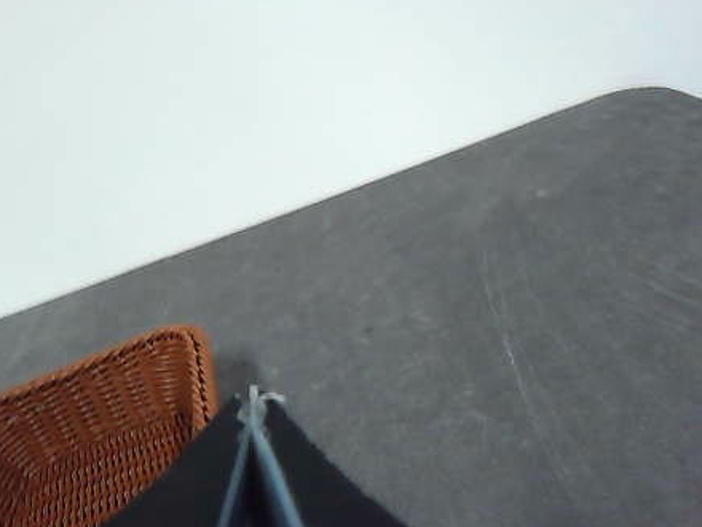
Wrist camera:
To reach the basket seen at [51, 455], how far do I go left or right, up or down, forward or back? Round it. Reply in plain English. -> The fingertips will meet the basket seen at [51, 455] after a gripper-frame move of 0.15 m left, 0.24 m down and 0.33 m forward.
